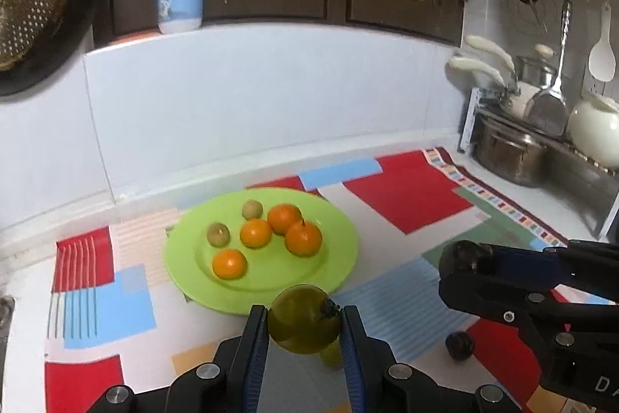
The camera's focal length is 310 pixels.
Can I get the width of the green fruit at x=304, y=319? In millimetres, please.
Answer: About 27 millimetres
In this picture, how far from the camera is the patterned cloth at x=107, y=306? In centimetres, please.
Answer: About 27.3 centimetres
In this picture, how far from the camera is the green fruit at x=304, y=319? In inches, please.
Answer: About 4.2 inches
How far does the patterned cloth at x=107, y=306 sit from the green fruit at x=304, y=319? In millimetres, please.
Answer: About 272 millimetres
